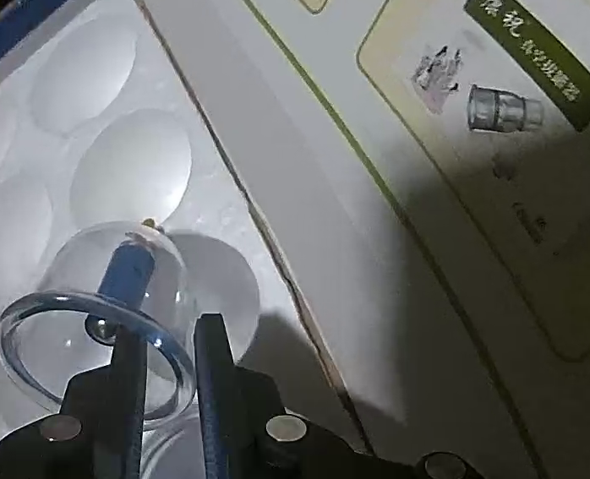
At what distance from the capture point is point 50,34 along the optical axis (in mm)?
224

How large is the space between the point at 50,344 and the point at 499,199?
0.125 meters

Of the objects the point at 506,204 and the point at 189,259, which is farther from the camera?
the point at 189,259

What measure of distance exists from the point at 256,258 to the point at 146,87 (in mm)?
89

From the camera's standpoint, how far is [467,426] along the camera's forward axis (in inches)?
3.39

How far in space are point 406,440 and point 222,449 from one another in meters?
0.039

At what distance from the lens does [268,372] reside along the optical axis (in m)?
0.143

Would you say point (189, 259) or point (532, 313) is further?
point (189, 259)

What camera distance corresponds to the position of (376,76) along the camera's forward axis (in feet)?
0.309

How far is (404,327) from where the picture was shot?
9.7 cm

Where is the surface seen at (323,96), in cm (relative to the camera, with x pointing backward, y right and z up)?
(-10.7, 0.7, 3.0)

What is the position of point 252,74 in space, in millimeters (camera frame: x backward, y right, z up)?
(-126, -10, 41)

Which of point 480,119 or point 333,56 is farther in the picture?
point 333,56

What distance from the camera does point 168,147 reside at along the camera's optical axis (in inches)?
7.08

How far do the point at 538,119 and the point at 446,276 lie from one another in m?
0.031

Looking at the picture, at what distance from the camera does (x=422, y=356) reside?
0.094 m

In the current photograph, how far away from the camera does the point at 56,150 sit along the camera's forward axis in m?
0.201

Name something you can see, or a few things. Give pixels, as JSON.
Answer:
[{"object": "blue valve", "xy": [124, 277]}]
